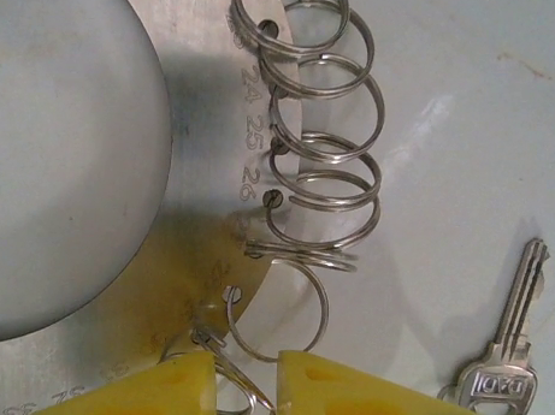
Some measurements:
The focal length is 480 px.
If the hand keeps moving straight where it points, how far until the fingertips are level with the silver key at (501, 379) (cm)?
2.0 cm or so.

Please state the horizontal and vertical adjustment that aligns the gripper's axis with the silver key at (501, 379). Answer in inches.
Aligning the claw with the silver key at (501, 379) in gripper coordinates takes 2.6 in right and 0.9 in down.

